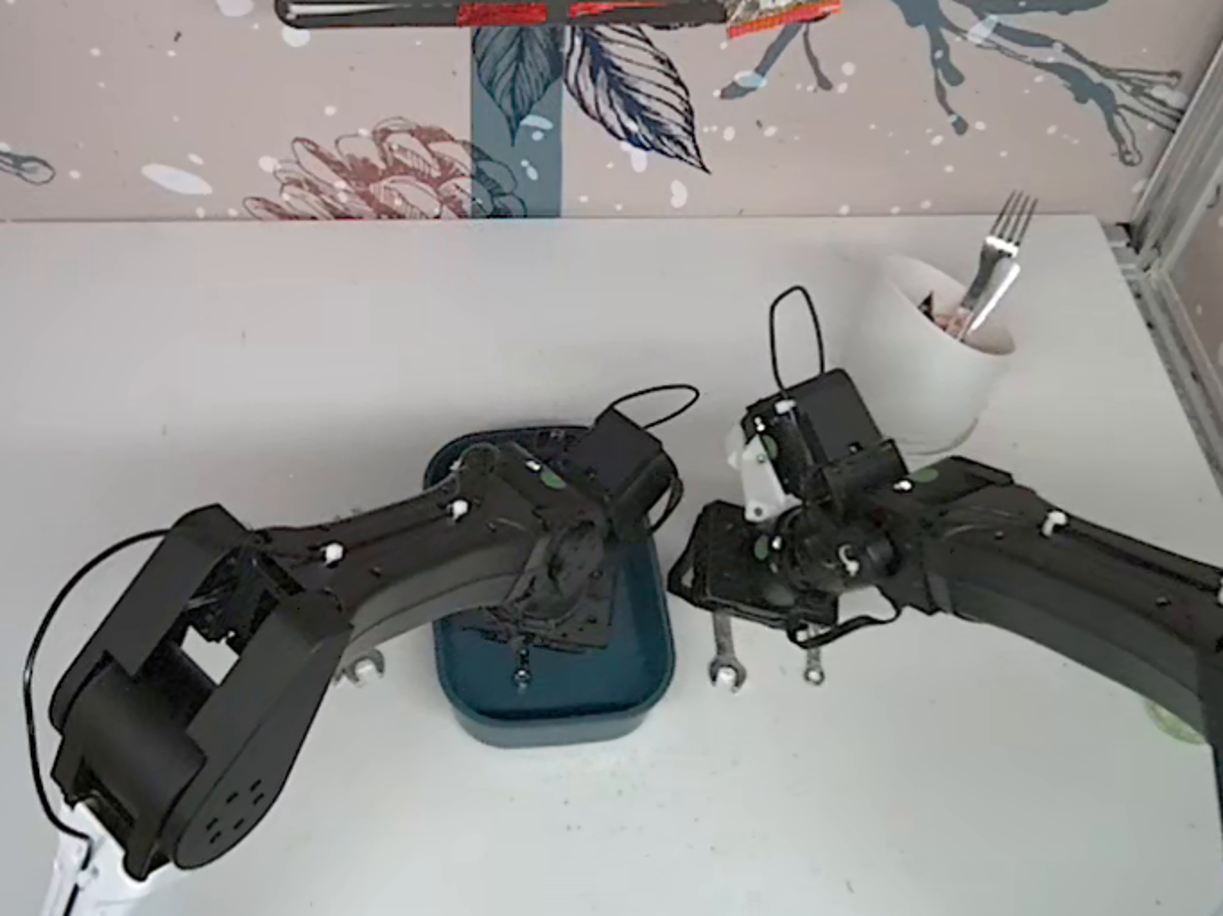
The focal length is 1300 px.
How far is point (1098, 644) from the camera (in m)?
0.573
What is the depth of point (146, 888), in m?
0.556
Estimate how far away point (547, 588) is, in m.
0.724
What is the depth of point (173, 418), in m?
1.118
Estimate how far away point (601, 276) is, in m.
1.229
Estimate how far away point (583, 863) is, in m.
0.882
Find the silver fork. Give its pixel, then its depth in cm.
(999, 251), 105.4 cm
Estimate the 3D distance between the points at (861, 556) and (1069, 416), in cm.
51.7
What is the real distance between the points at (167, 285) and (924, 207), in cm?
73.0
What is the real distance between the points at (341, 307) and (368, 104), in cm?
19.4
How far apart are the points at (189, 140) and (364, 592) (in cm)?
73.3
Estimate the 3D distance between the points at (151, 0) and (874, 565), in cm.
74.9
